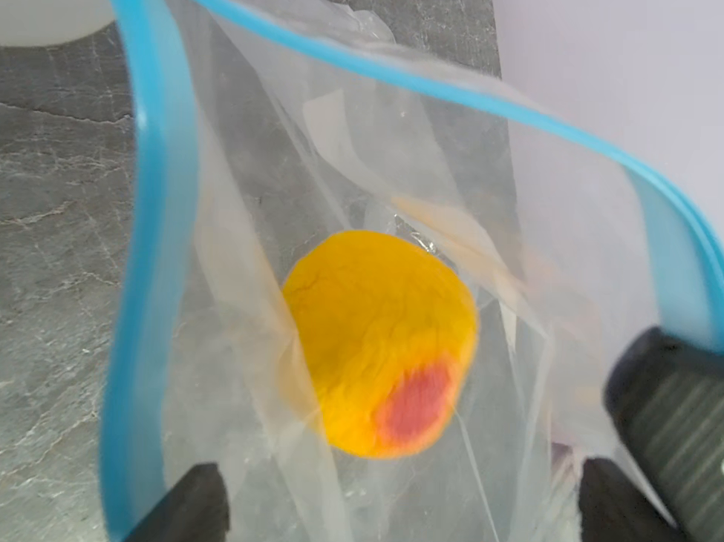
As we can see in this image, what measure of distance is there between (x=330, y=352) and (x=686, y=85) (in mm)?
536

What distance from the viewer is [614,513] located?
0.270 ft

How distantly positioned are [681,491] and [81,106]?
24.9 cm

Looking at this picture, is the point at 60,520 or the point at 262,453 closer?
the point at 60,520

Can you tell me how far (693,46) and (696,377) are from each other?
0.559m

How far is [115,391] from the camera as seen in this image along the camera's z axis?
106 millimetres

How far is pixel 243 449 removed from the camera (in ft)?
0.949

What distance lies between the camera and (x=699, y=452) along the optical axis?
2.85 inches

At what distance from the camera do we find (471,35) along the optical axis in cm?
50.3

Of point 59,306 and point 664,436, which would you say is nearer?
point 664,436

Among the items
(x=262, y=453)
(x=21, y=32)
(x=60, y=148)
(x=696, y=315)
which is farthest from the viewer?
(x=262, y=453)

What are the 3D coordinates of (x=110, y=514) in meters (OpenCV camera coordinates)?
(-0.046, 0.041, 0.101)

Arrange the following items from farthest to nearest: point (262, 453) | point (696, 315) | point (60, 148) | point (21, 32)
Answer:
1. point (262, 453)
2. point (60, 148)
3. point (21, 32)
4. point (696, 315)

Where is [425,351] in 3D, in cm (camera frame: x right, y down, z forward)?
(1.9, 2.0, 14.6)

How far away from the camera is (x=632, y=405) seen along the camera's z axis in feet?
0.249

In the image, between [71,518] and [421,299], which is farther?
[71,518]

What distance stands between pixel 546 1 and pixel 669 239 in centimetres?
59.7

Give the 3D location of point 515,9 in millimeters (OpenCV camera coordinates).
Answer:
(192, -305, 577)

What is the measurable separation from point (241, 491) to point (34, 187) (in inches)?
6.92

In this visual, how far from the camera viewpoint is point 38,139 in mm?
214

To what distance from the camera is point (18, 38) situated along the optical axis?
0.118 m

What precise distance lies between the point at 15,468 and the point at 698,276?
0.241m

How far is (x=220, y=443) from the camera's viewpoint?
27.9 centimetres
